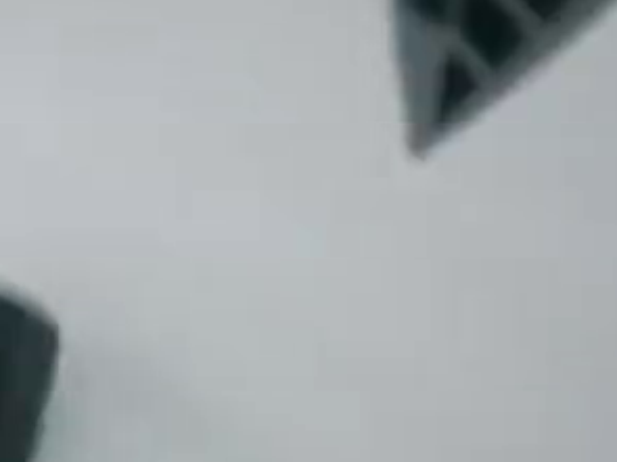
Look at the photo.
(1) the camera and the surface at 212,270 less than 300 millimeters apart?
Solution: yes
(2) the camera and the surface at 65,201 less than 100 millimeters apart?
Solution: no
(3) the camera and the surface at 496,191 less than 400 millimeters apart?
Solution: yes
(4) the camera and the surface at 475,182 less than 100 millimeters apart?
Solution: no
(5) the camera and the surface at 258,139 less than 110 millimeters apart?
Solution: no
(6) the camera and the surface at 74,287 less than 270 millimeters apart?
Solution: yes
